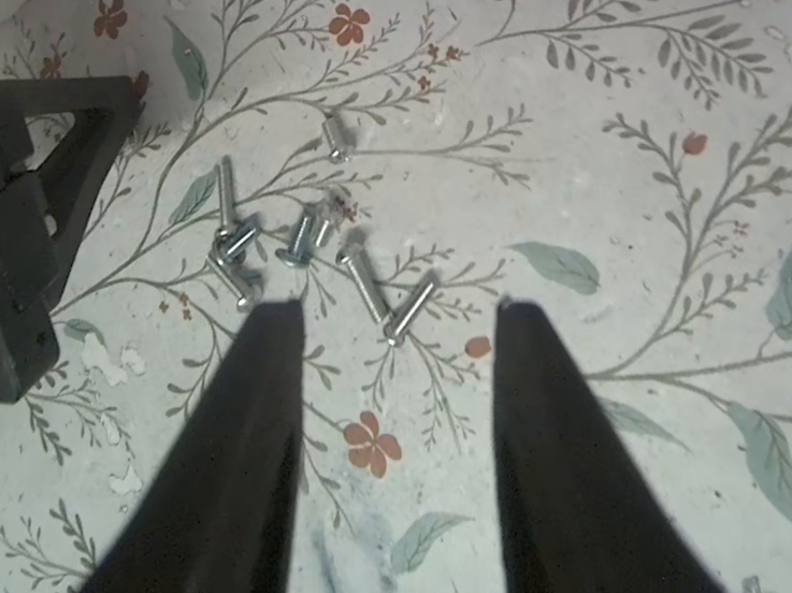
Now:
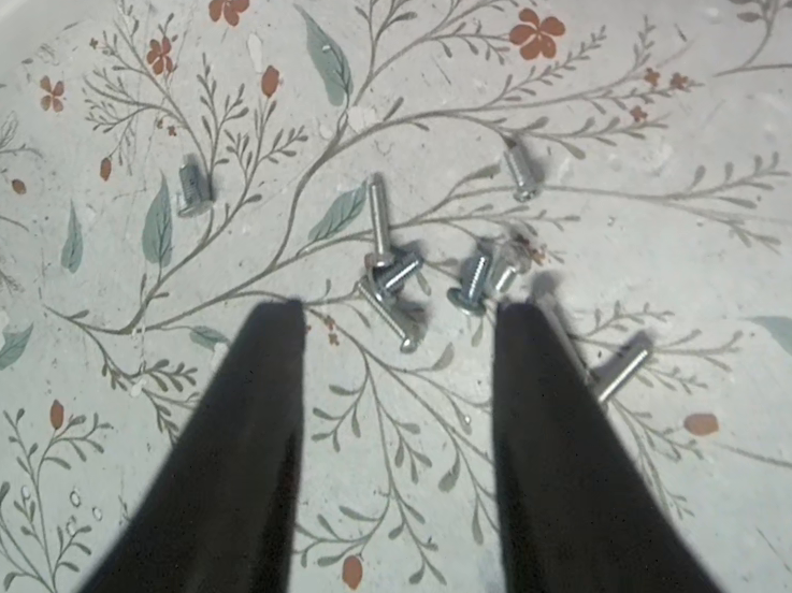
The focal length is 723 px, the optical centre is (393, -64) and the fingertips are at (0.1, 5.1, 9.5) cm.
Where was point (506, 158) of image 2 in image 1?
[325, 131]
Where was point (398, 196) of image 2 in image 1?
[242, 174]
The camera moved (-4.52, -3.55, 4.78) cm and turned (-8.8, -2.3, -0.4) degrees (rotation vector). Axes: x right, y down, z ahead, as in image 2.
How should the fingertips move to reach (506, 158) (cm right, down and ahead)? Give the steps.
Same point in image 1: (325, 131)
Lens distortion: small
Corrected for the turn = (325, 131) rotated by (8.8, 2.3, 0.4) degrees = (355, 15)
Disparity in x = 355 - 506 = -151 px
Pixels from centre = 355 - 393 = -38 px
Depth = (focal length * move right - pixels from centre * move ahead) / disparity = (723 * (-4.52) - (-38) * 4.78) / (-151) = (-3267.96 - (-181.64)) / (-151) = -3086.32 / (-151) = 20.4 cm
Right of the camera ≈ 3.2 cm
Down from the camera ≈ 5.9 cm
From the fingertips = (right, down, depth) - fingertips = (3.2, 5.9, 20.4) - (0.1, 5.1, 9.5) = (3.1, 0.8, 10.9) cm
Is that point where the fingertips would close? no
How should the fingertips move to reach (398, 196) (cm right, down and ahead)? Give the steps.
Same point in image 1: (242, 174)
Lens distortion: small
Corrected for the turn = (242, 174) rotated by (8.8, 2.3, 0.4) degrees = (276, 54)
Disparity in y = 54 - 196 = -142 px
Pixels from centre = 54 - (-64) = 118 px
Depth = (focal length * move down - pixels from centre * move ahead) / disparity = (723 * (-3.55) - 118 * 4.78) / (-142) = (-2566.65 - 564.04) / (-142) = -3130.69 / (-142) = 22.0 cm
Right of the camera ≈ 0.1 cm
Down from the camera ≈ 7.4 cm
From the fingertips = (right, down, depth) - fingertips = (0.1, 7.4, 22.0) - (0.1, 5.1, 9.5) = (0.0, 2.3, 12.5) cm
Is that point where the fingertips would close? no
